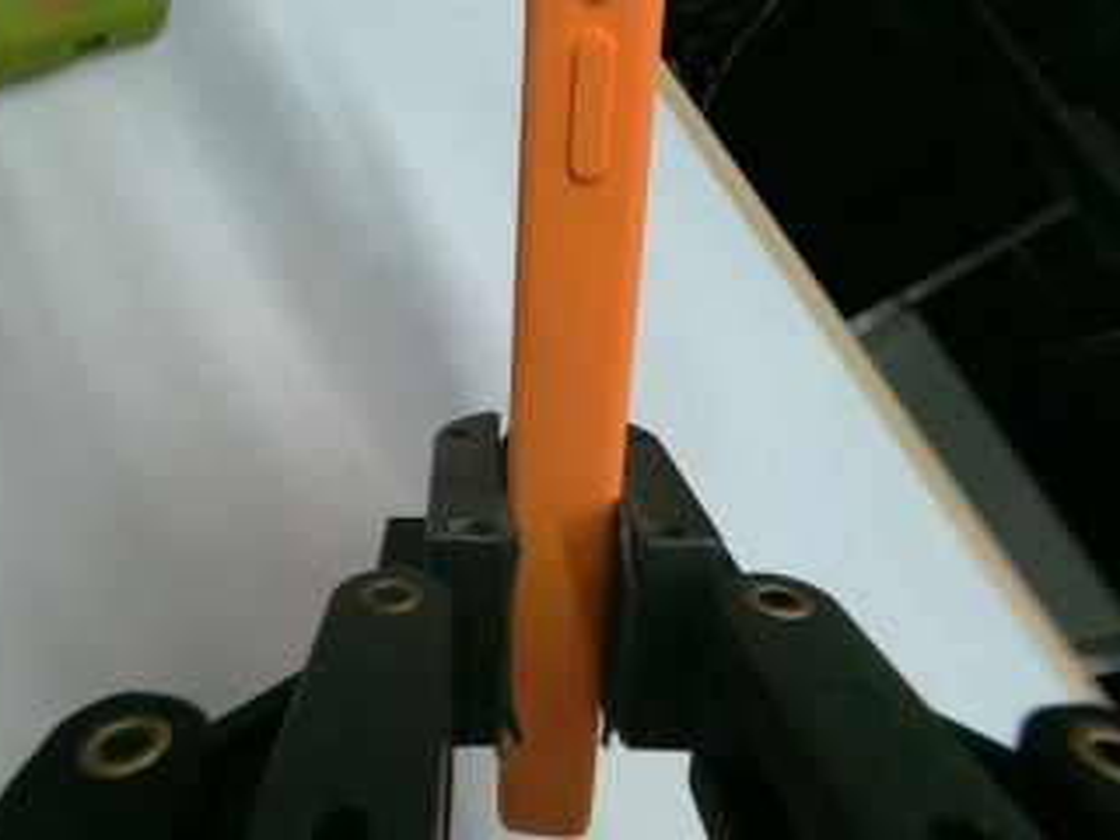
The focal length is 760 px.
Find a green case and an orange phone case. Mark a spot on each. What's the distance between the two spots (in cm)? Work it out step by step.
Green case: at (5, 40), depth ≈ 15.2 cm
Orange phone case: at (593, 36), depth ≈ 6.9 cm
Difference in the image plane ≈ 11.2 cm
Depth difference = 15.2 - 6.9 = 8.3 cm
Total distance = √(difference in the image plane² + depth difference²) = √(11.2² + 8.3²) = 13.9 cm
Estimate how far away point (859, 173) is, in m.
1.32
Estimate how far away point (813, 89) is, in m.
1.34
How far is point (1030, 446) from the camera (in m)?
1.30
